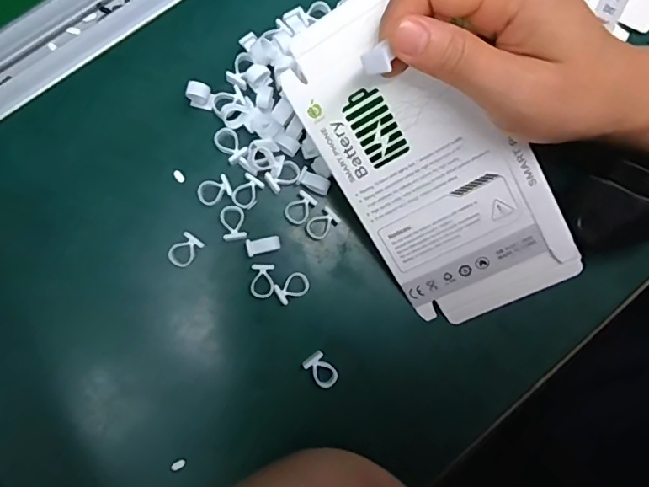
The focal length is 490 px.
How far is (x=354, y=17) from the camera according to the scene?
0.22 meters

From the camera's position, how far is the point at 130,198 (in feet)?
0.86

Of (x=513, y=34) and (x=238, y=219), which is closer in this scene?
(x=513, y=34)

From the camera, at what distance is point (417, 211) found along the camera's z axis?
25.1 centimetres

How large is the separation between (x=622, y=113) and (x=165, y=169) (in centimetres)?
22.0

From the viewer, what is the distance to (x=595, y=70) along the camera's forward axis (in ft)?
0.64

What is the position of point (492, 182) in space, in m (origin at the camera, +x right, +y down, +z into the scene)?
(0.083, -0.030, 0.241)

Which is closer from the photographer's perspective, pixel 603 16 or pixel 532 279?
pixel 532 279

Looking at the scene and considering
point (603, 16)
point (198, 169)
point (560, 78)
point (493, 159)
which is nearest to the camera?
point (560, 78)

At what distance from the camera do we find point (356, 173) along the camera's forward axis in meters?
0.24

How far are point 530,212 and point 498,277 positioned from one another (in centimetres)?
3.8

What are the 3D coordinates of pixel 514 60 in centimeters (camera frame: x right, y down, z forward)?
(7.6, -7.3, 19.5)

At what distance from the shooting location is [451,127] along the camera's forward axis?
9.19 inches

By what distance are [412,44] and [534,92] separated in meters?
0.05

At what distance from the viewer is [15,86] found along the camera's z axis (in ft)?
0.85

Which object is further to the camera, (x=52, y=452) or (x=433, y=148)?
(x=52, y=452)

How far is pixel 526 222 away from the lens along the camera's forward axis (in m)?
0.25

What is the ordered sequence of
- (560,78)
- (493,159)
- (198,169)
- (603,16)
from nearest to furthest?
(560,78) → (493,159) → (198,169) → (603,16)

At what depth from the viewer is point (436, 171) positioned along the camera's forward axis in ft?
0.79

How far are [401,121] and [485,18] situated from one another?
57mm

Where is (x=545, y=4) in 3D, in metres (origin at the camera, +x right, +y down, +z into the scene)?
(0.084, -0.091, 0.187)

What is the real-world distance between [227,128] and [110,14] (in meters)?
0.09

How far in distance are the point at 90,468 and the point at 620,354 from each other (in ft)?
1.03
